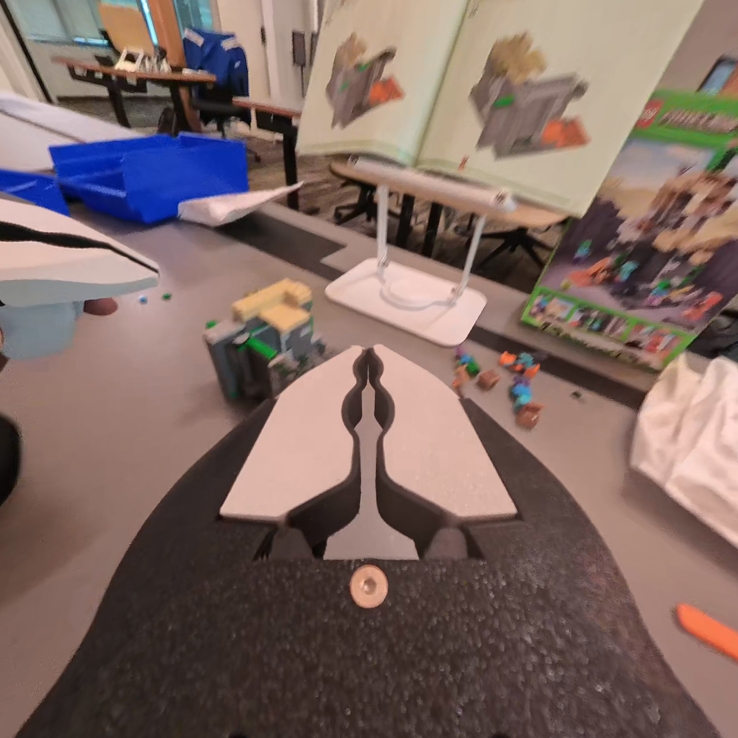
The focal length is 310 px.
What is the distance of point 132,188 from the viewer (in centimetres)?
52.8

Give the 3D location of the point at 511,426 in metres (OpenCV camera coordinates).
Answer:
(0.151, 0.061, 0.329)

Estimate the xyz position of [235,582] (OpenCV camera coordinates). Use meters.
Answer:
(-0.021, 0.034, 0.050)

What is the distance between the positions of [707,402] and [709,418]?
0.139 ft

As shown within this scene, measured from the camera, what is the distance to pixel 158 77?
2.377 metres

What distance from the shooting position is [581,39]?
0.275 m

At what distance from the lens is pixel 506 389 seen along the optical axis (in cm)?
36.7

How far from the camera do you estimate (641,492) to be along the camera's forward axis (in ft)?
0.941

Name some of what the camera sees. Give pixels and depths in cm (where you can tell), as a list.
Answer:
- half-built lego model (265,339)
- white book stand (405,297): 47.4 cm
- grey table (160,419): 29.6 cm
- open instruction booklet (459,92): 31.9 cm

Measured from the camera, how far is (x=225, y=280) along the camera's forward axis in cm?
48.4

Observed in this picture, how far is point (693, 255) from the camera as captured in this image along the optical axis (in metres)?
0.344

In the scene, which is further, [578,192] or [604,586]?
[578,192]

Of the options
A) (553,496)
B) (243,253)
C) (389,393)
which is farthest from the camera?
(243,253)

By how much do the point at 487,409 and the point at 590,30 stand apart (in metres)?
0.355

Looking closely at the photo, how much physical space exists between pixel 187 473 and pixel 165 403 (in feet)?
0.938

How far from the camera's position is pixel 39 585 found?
0.655 ft

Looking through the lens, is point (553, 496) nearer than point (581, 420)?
Yes
